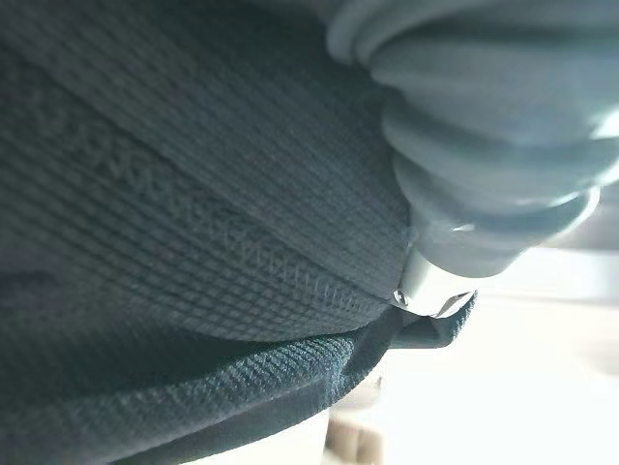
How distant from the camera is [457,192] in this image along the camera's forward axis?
66 mm

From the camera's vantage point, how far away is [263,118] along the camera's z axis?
6.2 cm

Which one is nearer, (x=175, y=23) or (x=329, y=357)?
(x=175, y=23)

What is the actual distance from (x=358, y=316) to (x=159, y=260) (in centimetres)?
5.2

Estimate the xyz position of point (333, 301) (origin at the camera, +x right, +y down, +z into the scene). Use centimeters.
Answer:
(0.4, 1.3, 7.4)

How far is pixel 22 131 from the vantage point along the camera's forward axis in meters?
0.047

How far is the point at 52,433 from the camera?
0.057m

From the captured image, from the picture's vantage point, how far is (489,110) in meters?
0.055

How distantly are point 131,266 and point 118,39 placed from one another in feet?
0.130

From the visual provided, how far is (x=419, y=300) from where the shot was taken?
0.086m

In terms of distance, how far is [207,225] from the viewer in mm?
63

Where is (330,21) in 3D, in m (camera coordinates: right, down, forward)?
(0.003, -0.042, 0.056)

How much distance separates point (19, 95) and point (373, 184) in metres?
0.064

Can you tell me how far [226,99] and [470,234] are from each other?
0.197 ft

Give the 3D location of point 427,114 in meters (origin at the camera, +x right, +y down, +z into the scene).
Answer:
(0.023, -0.028, 0.063)

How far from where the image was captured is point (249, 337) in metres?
0.069

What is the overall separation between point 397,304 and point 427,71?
60 millimetres

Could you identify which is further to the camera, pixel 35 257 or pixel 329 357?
pixel 329 357

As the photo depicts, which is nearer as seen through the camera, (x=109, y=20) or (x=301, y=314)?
(x=109, y=20)

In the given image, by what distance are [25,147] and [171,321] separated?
40mm

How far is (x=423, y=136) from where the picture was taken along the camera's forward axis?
0.063 meters
